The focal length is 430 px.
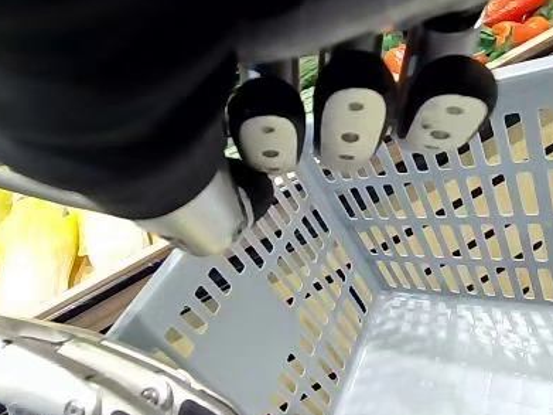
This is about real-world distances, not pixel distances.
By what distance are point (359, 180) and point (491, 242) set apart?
15.0 cm

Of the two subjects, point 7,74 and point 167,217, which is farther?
point 167,217

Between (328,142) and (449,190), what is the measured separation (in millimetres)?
220

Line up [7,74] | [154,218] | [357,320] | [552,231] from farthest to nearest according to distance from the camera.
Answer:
[357,320] → [552,231] → [154,218] → [7,74]

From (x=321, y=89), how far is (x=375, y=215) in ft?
0.84

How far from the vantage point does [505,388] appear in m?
0.30

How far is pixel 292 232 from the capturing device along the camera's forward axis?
304 mm

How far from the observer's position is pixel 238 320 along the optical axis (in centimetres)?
27.3

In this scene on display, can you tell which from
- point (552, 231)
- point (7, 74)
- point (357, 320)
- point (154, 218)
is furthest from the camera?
point (357, 320)

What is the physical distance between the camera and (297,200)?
31.3cm

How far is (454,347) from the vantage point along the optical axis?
33.6 cm

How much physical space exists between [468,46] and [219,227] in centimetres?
7.0

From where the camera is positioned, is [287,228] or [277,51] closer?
[277,51]

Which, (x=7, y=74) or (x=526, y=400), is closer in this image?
(x=7, y=74)

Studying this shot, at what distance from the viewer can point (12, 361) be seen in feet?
0.47

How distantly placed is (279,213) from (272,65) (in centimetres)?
21.3

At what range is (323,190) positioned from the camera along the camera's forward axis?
33.0cm

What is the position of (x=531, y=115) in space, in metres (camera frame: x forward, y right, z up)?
(0.232, 0.138, 0.050)

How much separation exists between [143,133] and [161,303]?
178mm

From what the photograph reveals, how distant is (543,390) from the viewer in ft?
0.95

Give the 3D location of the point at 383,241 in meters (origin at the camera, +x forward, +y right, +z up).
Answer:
(0.364, 0.090, -0.028)

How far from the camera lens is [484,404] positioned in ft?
0.99

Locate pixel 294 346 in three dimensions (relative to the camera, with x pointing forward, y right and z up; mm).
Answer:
(314, 13, -99)
